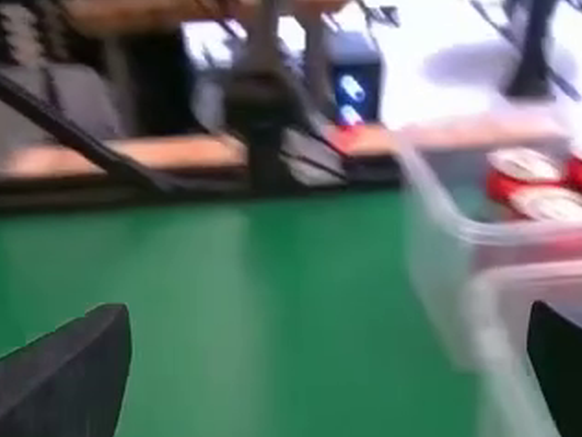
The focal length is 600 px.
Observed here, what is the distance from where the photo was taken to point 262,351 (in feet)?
1.651

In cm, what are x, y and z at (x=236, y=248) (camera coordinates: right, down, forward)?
(-5.8, 3.2, 63.5)

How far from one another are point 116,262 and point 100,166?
0.438 ft

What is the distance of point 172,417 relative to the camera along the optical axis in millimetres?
450

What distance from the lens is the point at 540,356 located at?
0.104 meters

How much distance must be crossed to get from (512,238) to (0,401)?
1.180 feet

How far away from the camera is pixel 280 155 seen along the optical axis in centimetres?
68.7

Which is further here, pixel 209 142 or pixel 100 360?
pixel 209 142

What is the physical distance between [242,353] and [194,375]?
44 mm

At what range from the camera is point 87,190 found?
73.6 cm

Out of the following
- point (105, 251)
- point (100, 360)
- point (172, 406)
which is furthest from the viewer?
point (105, 251)

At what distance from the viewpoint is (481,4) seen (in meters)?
3.202

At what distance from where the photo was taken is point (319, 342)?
0.509 m

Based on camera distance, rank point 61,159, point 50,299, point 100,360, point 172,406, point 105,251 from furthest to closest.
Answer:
point 61,159, point 105,251, point 50,299, point 172,406, point 100,360

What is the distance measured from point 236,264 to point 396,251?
0.164 meters

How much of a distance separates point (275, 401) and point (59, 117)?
1.302 ft

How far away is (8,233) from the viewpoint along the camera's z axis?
2.262 ft

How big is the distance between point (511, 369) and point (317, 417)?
0.199 metres

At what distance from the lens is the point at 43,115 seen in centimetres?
64.3

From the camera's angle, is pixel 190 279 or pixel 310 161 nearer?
pixel 190 279

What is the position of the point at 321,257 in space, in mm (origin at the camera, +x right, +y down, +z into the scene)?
(31, 40, 610)

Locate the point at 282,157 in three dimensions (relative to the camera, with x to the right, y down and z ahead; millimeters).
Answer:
(-10, -69, 689)

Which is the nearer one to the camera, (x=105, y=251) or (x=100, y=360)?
(x=100, y=360)
